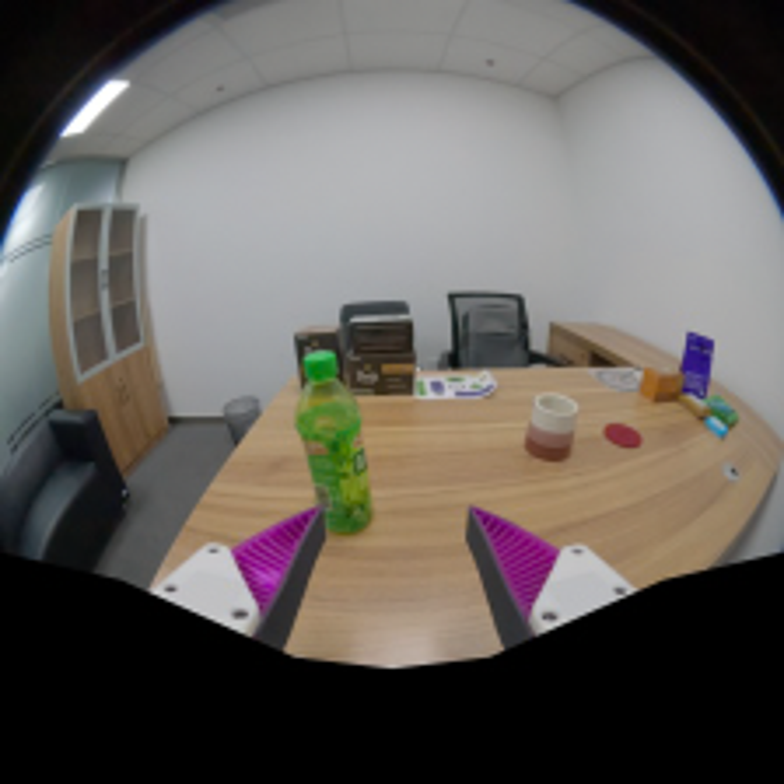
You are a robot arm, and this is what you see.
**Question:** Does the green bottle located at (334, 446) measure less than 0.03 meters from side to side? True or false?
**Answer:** false

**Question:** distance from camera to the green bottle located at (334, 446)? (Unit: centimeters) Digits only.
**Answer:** 26.6

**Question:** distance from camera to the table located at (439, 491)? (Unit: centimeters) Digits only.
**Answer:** 38.3

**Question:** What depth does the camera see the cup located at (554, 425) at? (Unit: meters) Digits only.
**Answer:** 0.395

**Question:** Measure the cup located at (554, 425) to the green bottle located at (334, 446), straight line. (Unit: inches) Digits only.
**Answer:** 12.3

